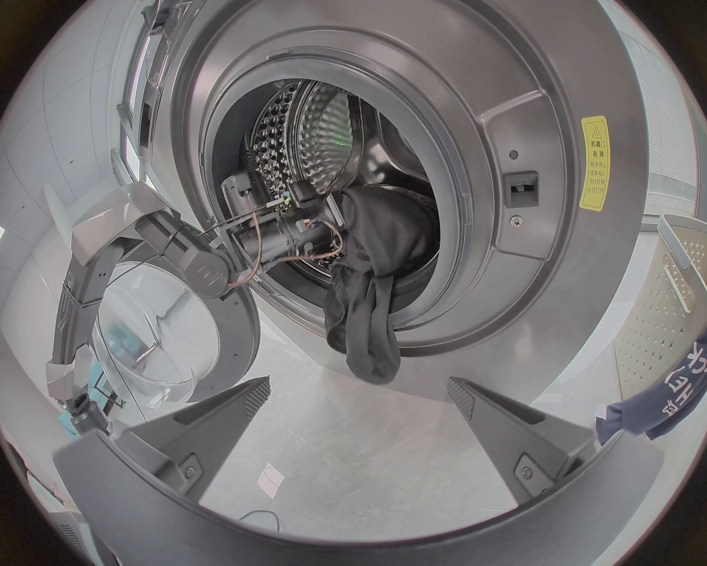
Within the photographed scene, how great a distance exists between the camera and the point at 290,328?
0.439m

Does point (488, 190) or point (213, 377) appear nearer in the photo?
point (488, 190)

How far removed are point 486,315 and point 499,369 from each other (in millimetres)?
114

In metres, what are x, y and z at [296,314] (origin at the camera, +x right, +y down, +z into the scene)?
(-0.119, 0.063, 0.379)

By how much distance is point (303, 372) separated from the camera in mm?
636

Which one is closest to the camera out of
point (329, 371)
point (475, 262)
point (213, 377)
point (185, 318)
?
point (475, 262)

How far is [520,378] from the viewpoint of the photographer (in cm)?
20.4

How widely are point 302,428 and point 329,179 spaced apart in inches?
27.80

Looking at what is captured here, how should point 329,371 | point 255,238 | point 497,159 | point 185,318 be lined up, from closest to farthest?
point 497,159
point 255,238
point 185,318
point 329,371

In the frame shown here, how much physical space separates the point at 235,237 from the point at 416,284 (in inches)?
9.17

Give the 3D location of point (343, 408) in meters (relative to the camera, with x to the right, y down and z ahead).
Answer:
(-0.032, 0.355, 0.485)

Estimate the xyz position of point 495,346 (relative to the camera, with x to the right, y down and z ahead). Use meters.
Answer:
(0.160, 0.072, 0.181)

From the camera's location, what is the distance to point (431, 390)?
0.363 meters

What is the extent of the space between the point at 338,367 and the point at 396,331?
13.26 inches

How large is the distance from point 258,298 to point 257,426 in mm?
504

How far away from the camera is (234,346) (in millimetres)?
347

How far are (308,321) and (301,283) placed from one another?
3.42 inches

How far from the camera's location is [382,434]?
0.393 metres

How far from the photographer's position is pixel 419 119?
0.083 metres

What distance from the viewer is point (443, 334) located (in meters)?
0.218

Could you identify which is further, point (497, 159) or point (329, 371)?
point (329, 371)

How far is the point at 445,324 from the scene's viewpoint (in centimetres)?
20.5
